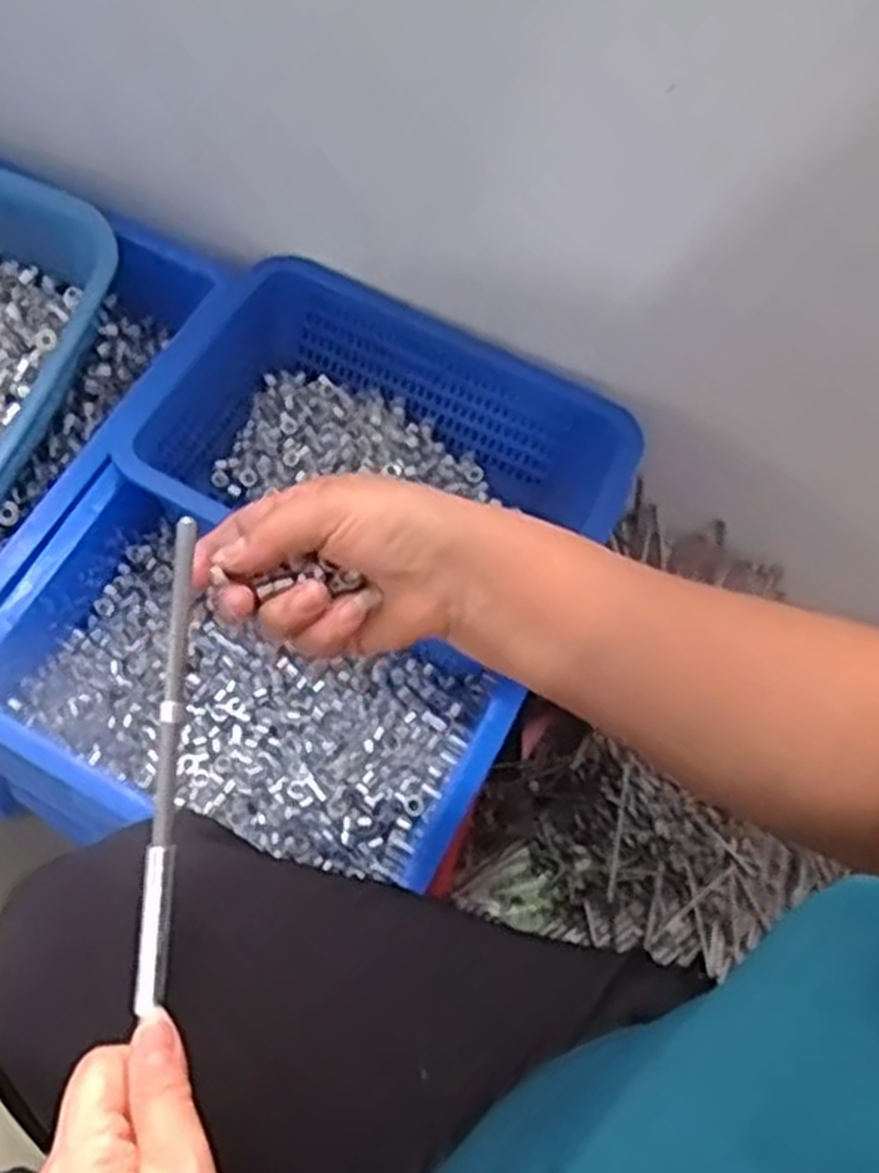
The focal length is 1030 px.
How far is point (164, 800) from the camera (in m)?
0.413
